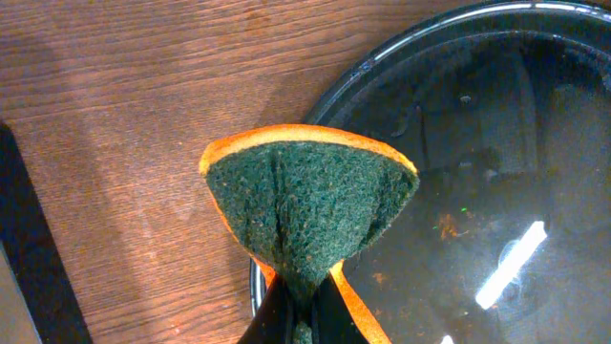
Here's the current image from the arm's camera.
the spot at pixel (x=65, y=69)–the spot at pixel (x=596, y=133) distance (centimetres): 37
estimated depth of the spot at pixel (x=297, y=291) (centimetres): 7
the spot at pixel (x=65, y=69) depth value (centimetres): 20
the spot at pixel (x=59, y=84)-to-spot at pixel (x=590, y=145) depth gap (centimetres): 3
